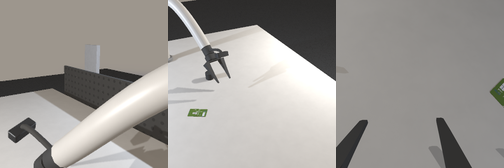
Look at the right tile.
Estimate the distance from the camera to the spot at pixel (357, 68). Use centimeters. 20.0 centimetres
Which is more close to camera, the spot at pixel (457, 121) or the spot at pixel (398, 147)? The spot at pixel (398, 147)
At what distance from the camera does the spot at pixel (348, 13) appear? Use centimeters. 23.7 centimetres
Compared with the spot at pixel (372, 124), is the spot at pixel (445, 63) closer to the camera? No
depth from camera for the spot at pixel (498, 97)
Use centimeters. 22.6 centimetres
